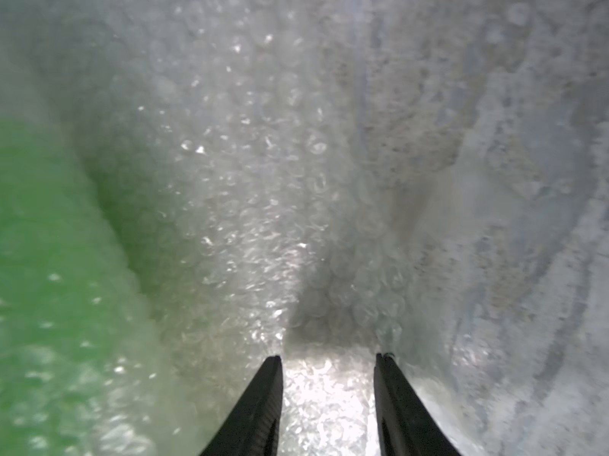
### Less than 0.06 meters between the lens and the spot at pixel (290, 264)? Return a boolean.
false

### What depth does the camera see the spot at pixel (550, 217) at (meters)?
around 0.076 meters

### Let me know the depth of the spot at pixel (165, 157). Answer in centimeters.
around 10.1 centimeters

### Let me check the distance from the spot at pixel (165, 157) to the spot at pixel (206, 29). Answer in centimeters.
around 4.5 centimeters

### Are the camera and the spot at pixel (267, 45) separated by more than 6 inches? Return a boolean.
false

